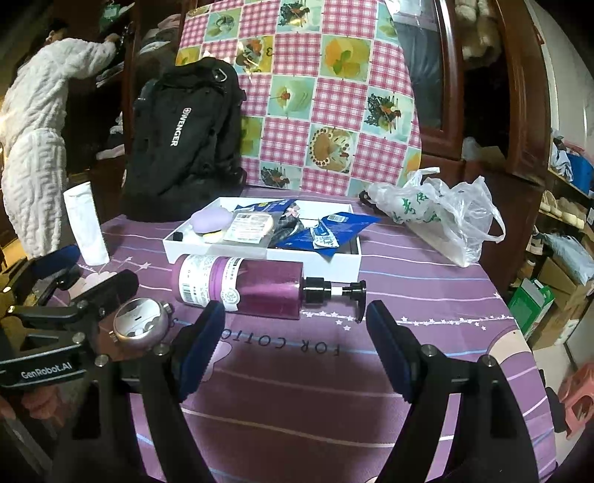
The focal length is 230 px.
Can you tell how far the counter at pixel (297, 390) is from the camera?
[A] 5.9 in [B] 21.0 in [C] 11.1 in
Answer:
A
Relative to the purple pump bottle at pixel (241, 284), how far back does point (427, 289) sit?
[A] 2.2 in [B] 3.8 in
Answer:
A
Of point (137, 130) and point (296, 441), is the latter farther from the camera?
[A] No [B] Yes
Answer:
A
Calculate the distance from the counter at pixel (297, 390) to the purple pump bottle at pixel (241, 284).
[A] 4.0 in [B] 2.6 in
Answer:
A
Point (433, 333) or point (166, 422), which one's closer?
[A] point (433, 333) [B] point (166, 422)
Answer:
B
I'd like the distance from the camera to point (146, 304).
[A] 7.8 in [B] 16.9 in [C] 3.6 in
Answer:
A
